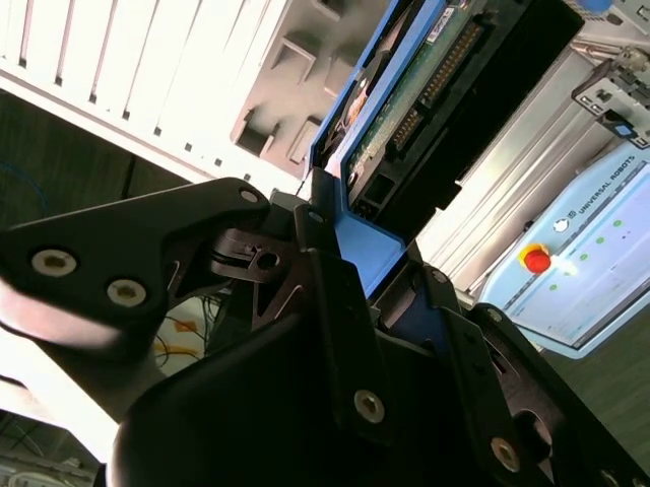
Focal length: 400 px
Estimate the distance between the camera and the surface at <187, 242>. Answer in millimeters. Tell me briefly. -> 90 millimetres from the camera.
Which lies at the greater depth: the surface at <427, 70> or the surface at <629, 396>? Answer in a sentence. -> The surface at <629, 396> is further.
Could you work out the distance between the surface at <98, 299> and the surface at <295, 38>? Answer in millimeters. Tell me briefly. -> approx 405 millimetres
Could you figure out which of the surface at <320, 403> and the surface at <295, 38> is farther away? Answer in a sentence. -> The surface at <295, 38> is further.
